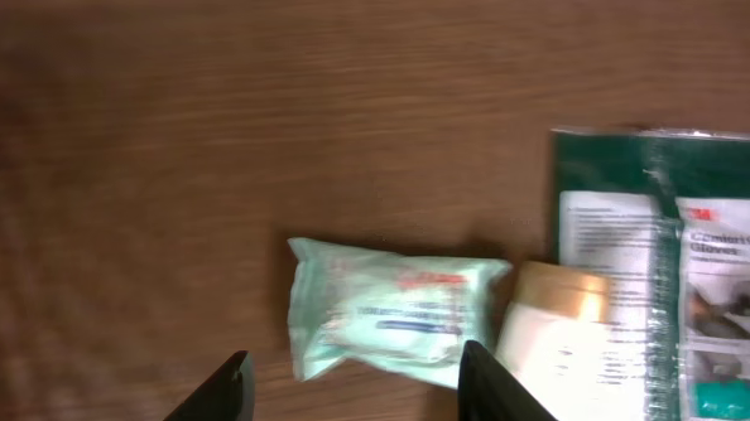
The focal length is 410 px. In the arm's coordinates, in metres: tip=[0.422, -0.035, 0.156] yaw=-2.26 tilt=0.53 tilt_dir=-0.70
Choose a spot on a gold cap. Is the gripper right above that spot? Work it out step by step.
Gold cap: at (557, 289)
Going straight down, the gripper lands at: (343, 307)
Offset right in the image ≈ 0.116 m
Offset up in the image ≈ 0.012 m
Image right, in the arm's axes = (cos(yaw), sin(yaw)) = (cos(-2.26), sin(-2.26)) = (-0.636, -0.772)
Image up, in the arm's axes = (-sin(yaw), cos(yaw)) = (0.772, -0.636)
Move = offset right × image right + offset up × image up = 0.116 × (-0.636, -0.772) + 0.012 × (0.772, -0.636) = (-0.065, -0.097) m
Target = tip + move = (0.422, -0.035) + (-0.065, -0.097) = (0.357, -0.132) m
Distance to move = √((-0.065)² + (-0.097)²) = 0.117 m
Lined up (within 0.02 m)? 0.117 ≥ 0.02, so no
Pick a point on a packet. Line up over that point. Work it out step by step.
Packet: at (389, 309)
Going straight down, the gripper lands at: (343, 307)
Offset right in the image ≈ 0.025 m
Offset up in the image ≈ -0.001 m
Image right, in the arm's axes = (cos(yaw), sin(yaw)) = (cos(-2.26), sin(-2.26)) = (-0.636, -0.772)
Image up, in the arm's axes = (-sin(yaw), cos(yaw)) = (0.772, -0.636)
Move = offset right × image right + offset up × image up = 0.025 × (-0.636, -0.772) + (-0.001) × (0.772, -0.636) = (-0.017, -0.019) m
Target = tip + move = (0.422, -0.035) + (-0.017, -0.019) = (0.405, -0.054) m
Distance to move = √((-0.017)² + (-0.019)²) = 0.025 m
Lined up already (within 0.02 m)? 0.025 ≥ 0.02, so no
